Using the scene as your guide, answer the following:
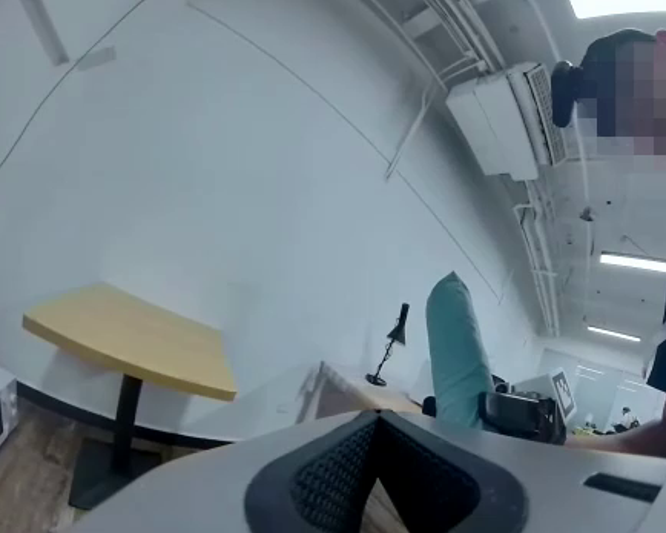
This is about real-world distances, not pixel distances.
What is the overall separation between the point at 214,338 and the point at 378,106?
1725mm

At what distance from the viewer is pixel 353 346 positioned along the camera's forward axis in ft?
5.028

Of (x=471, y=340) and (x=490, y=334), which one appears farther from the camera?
(x=490, y=334)

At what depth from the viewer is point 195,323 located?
1.033 metres

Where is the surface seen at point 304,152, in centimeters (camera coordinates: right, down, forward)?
(-17.1, -63.9, 127.3)

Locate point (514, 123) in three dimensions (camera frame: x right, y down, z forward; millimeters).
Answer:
(1307, -1140, 1300)

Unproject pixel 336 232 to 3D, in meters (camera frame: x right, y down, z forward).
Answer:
(0.021, -0.205, 1.411)

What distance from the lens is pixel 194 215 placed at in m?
1.044

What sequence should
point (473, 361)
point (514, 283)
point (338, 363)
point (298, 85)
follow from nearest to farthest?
point (473, 361), point (298, 85), point (338, 363), point (514, 283)

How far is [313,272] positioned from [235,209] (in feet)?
1.764

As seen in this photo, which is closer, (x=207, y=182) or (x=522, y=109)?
(x=207, y=182)

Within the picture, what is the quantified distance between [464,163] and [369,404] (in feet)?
7.610

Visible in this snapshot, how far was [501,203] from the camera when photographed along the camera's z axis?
2521 mm

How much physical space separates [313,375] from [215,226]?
103.1cm

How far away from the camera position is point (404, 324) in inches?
52.66

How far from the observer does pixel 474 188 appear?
84.98 inches

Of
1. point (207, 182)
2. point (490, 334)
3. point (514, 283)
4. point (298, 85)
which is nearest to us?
point (207, 182)

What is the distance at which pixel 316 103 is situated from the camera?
1.269 meters

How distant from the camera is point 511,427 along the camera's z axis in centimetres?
14.2

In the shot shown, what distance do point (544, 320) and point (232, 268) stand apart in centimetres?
634.1

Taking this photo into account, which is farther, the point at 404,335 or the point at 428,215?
the point at 428,215

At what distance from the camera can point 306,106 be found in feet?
4.080

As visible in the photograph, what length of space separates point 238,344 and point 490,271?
9.250 feet
